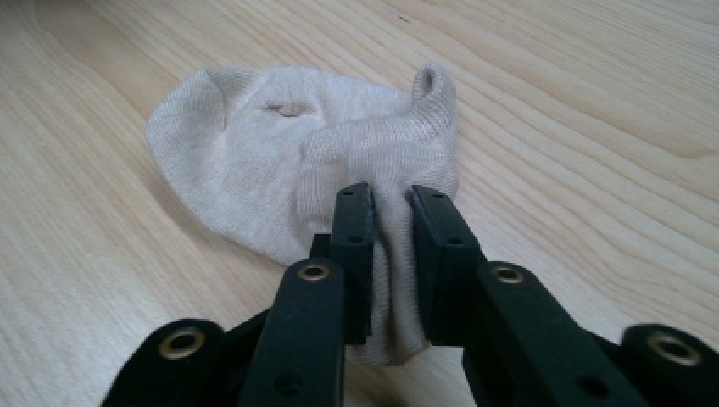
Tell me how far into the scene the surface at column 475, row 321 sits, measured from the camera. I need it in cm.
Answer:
That's 6.9cm.
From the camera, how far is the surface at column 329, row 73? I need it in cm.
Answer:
Depth: 13.6cm.
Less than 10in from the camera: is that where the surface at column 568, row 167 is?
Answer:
yes
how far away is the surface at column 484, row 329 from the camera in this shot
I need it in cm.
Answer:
The surface at column 484, row 329 sits about 6.5cm away.
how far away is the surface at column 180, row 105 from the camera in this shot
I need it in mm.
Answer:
The depth is 107mm.
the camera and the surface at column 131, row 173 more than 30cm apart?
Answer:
no
